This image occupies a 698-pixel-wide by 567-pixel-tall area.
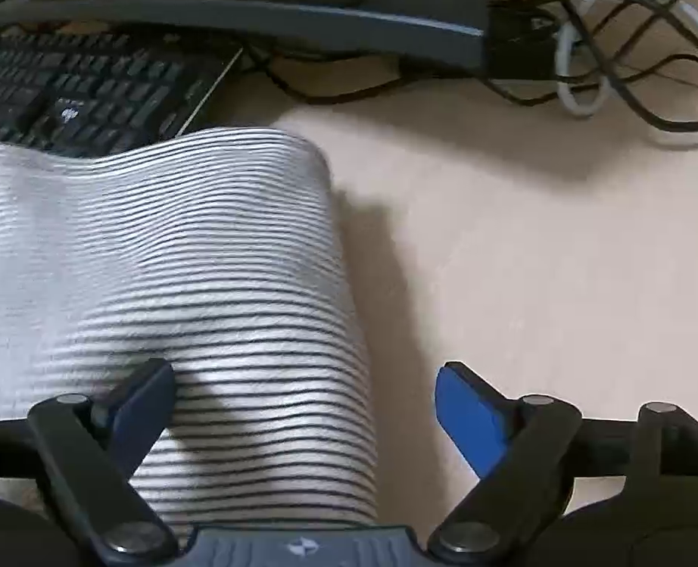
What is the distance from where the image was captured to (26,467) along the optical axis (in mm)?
75

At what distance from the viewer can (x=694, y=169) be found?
0.908ft

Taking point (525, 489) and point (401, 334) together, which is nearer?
point (525, 489)

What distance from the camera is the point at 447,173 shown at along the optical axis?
299mm

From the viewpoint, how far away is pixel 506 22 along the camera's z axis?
0.34 metres

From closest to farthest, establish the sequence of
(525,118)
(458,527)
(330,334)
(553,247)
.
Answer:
(458,527) < (330,334) < (553,247) < (525,118)

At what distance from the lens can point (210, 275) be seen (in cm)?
16.0

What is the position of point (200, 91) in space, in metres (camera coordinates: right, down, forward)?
(-0.089, -0.116, 0.320)

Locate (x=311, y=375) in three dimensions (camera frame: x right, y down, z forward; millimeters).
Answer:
(-9, 24, 145)

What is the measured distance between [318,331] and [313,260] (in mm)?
32

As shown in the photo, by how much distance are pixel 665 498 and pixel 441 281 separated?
0.18 metres

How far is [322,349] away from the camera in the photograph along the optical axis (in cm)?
15.3

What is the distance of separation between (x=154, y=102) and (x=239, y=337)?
22.0 cm

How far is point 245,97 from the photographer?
1.271 ft

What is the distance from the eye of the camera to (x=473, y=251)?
0.838ft

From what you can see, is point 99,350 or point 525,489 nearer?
point 525,489

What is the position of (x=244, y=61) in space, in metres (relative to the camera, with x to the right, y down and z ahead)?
(-0.079, -0.171, 0.406)

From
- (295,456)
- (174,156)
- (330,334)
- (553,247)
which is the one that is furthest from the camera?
(553,247)

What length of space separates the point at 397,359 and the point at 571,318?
0.07 m

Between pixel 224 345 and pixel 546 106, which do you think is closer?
pixel 224 345

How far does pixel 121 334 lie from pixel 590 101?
0.31m

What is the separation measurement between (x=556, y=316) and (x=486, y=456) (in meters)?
0.14

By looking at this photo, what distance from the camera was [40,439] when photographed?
7.2 centimetres
